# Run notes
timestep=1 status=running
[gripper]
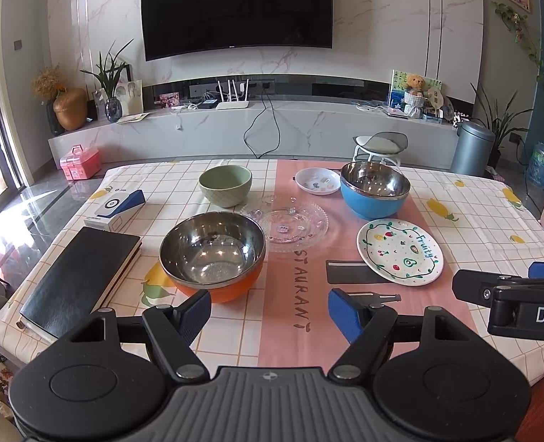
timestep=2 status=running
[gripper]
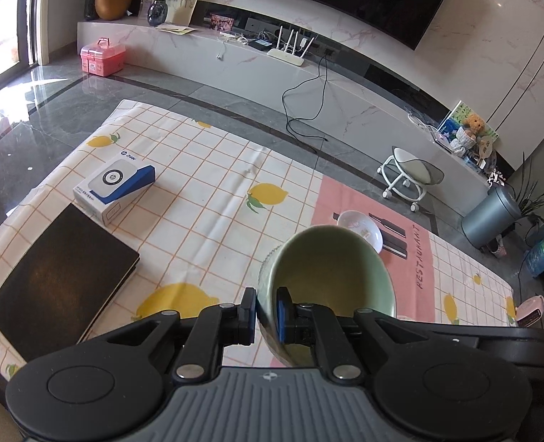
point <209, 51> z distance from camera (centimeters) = 122.4
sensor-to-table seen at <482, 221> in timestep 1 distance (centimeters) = 43.7
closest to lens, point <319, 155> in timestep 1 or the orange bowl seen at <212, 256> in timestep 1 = orange bowl seen at <212, 256> in timestep 1
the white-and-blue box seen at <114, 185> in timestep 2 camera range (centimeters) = 32.7
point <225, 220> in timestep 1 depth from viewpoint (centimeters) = 34.1
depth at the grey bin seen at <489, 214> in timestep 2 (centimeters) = 117.8
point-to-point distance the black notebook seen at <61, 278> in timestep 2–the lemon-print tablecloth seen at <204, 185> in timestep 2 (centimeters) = 26.0
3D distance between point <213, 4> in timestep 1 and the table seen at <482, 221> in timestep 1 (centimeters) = 165.4
